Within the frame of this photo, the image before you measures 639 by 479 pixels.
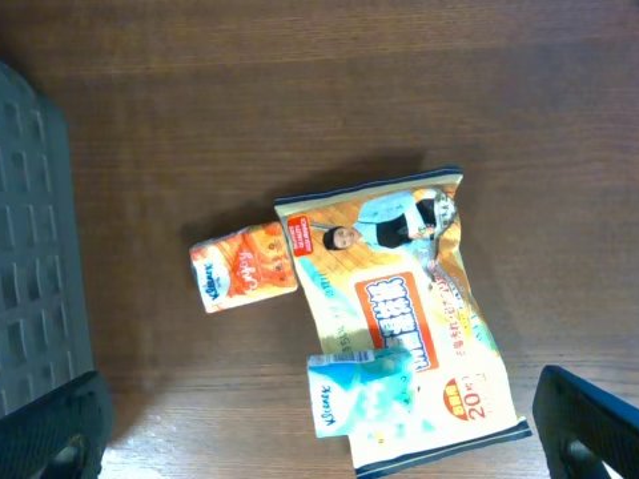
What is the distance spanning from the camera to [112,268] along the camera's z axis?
36.6 cm

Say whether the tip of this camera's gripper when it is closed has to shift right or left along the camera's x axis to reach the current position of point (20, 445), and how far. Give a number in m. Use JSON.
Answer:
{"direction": "left", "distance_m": 0.048}

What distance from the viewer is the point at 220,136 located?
13.64 inches

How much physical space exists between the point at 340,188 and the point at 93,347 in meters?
0.253

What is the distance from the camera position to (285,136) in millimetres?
341

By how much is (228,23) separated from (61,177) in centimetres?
18.1

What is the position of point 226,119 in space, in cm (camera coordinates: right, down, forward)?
(-7.3, -9.6, 34.5)

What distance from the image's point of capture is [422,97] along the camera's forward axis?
327mm

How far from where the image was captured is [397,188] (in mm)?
301

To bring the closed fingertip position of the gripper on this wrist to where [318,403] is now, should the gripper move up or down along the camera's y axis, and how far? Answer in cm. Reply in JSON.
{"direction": "down", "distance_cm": 7.9}

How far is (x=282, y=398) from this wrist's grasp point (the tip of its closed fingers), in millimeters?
285

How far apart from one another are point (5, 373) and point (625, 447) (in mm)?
311

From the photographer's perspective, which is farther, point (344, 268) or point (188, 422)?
point (188, 422)

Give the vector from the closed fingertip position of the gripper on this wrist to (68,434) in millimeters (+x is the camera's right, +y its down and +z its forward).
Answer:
(-47, 2, -15)

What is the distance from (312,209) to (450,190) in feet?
0.322

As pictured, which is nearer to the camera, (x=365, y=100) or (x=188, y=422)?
(x=365, y=100)

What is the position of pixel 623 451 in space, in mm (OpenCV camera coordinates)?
(49, 34, 68)

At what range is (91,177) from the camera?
0.361m

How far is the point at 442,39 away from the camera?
1.056 ft

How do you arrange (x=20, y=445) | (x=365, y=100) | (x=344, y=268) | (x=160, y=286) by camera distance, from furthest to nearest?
(x=160, y=286), (x=365, y=100), (x=344, y=268), (x=20, y=445)

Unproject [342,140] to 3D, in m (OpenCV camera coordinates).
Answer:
(0.018, -0.077, 0.336)

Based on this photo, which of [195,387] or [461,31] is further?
[195,387]

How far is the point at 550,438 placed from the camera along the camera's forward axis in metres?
0.089

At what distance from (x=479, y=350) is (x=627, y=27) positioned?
25.8 centimetres

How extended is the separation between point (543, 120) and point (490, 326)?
162 mm

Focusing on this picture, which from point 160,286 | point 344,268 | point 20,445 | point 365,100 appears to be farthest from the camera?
point 160,286

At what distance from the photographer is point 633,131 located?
31.3 centimetres
